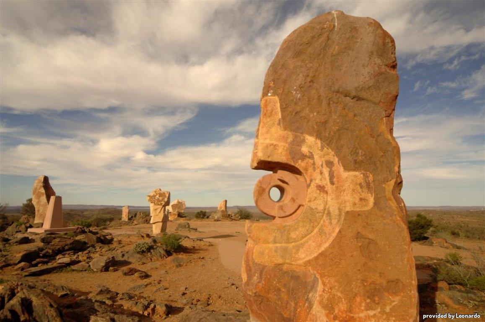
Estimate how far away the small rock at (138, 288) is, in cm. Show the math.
Edges: (128, 291), (146, 284)
Physical span ≈ 39.1 cm
Apparent span = √((146 − 128)² + (291 − 284)²) = 19 px
Focal length ≈ 280 px
Distance = focal length × physical span / apparent span = 280 × 39.1 / 19 = 576.2 cm
